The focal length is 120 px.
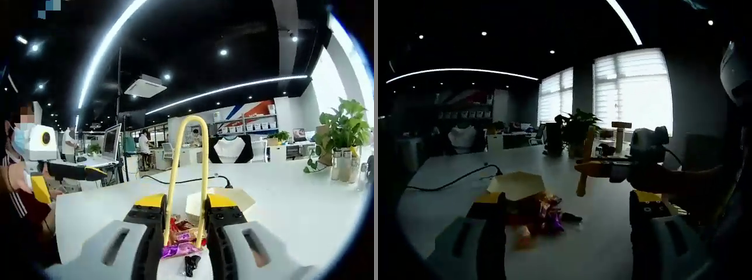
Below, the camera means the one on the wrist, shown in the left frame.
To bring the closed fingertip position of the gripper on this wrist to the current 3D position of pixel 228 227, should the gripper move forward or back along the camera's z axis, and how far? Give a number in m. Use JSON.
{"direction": "back", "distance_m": 0.076}

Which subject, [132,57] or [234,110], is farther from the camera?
[234,110]

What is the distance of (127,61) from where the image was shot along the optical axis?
7.301ft

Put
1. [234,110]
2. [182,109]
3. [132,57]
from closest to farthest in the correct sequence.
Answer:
1. [132,57]
2. [234,110]
3. [182,109]

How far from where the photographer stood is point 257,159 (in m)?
2.037

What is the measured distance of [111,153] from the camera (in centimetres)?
69.9

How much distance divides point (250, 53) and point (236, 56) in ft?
1.232

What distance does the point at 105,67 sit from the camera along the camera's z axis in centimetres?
211.2

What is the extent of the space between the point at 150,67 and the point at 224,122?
379.1cm

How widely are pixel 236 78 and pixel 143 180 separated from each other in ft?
12.685

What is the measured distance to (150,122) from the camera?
19.859 ft

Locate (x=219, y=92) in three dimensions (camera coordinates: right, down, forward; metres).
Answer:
(1.267, -1.753, 4.243)

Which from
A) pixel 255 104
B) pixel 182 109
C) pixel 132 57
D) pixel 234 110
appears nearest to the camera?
pixel 132 57

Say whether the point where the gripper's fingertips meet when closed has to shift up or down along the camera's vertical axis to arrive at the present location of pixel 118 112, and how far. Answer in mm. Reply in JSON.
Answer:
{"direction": "up", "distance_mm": 262}

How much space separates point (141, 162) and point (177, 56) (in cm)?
394.0

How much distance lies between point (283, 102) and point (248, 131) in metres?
1.962

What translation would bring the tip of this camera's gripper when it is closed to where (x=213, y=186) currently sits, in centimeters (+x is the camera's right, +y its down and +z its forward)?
(11.8, 16.2, 39.8)

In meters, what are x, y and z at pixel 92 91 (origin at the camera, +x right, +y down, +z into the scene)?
(-2.951, -1.518, 2.825)

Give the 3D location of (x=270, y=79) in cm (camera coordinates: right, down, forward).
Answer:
(236.1, -166.6, 252.0)

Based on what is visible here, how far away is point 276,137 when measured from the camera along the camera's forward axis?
236.2 centimetres

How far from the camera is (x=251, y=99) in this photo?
4.428 metres

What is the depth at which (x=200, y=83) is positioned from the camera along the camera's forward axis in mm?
3664

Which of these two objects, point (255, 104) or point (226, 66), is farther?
point (255, 104)

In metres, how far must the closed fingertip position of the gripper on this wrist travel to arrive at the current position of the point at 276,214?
0.286

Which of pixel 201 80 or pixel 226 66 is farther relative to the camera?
pixel 201 80

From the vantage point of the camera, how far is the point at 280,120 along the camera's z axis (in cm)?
357.2

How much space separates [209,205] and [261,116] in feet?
16.479
